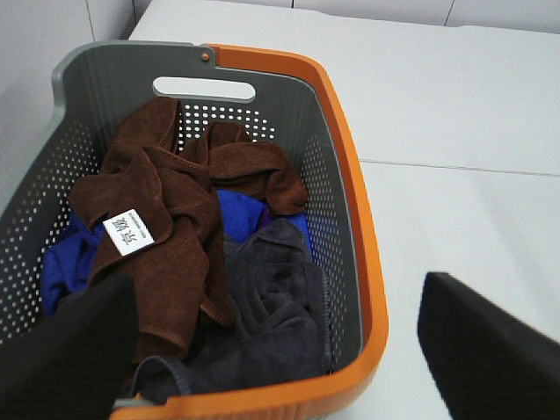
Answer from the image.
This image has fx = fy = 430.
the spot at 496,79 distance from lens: 0.906 meters
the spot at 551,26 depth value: 1.163 meters
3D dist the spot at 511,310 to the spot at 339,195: 0.283 meters
